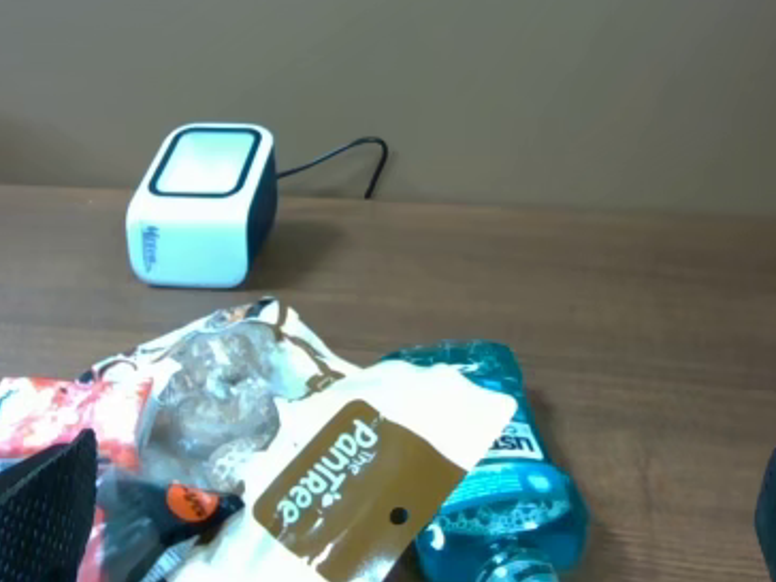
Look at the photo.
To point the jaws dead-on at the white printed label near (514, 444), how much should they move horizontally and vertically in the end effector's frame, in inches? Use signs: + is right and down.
1.5, 5.7
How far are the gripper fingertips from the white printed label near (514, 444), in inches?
8.8
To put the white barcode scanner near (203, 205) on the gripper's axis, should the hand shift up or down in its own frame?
down
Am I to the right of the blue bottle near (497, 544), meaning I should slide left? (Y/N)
N
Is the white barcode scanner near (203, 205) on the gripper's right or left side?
left
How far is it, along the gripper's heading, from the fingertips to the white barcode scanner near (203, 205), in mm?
373
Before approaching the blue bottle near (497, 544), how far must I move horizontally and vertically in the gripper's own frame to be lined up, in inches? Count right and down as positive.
1.1, 6.0
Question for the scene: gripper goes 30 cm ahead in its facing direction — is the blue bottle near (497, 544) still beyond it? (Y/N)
N
